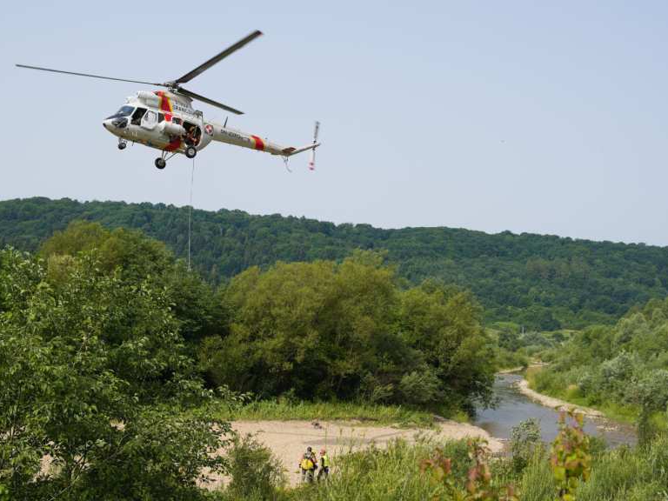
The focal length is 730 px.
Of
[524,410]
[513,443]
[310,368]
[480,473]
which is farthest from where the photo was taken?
[524,410]

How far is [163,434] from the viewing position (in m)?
12.4

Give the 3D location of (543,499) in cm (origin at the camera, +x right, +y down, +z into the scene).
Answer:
(453, 540, 1596)

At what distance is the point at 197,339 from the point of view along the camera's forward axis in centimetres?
3829

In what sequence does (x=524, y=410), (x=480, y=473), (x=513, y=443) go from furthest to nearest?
(x=524, y=410) > (x=513, y=443) > (x=480, y=473)

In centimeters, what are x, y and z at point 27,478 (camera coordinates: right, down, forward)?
(-467, 348, 1106)

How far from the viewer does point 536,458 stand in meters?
18.0

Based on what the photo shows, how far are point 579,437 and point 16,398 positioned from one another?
8508 mm

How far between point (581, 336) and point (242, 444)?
61.0 meters

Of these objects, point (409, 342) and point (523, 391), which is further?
point (523, 391)

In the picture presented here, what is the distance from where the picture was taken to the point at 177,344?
14.1 meters

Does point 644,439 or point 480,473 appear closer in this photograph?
point 480,473

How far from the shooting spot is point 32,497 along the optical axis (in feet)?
37.5

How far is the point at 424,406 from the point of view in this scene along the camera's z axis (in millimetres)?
41779

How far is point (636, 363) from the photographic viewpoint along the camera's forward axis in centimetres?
5078

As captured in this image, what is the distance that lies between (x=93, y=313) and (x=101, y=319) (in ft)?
0.57

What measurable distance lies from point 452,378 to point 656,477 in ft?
88.8

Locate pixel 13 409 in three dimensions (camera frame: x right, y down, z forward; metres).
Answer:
(-4.65, 2.30, 10.52)

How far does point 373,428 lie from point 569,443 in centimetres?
3053

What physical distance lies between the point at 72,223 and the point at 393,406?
2453 centimetres

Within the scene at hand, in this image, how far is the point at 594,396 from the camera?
50.4 m

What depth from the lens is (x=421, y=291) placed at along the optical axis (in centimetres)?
4720

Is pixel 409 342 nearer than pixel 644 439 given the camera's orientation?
No
